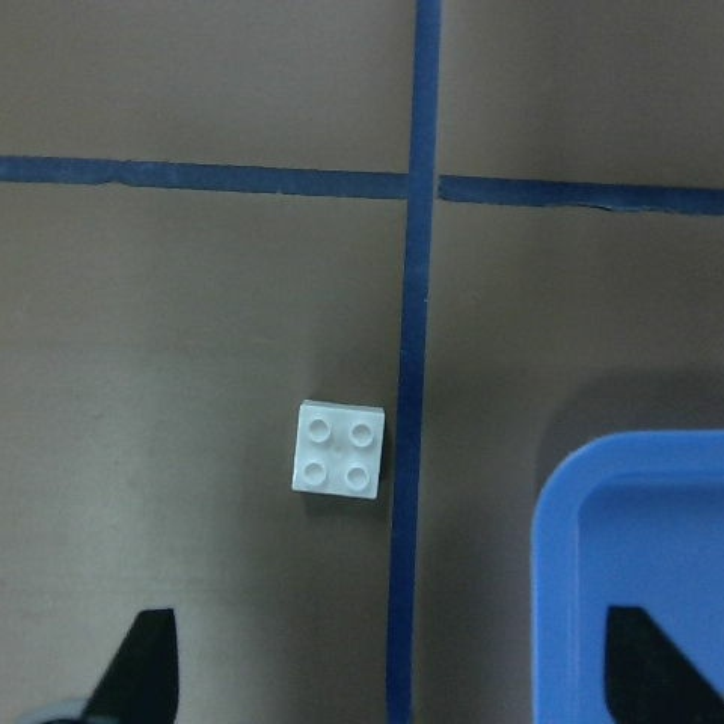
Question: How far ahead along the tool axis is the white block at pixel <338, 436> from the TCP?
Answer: 0.106 meters

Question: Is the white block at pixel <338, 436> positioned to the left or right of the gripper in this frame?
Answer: left

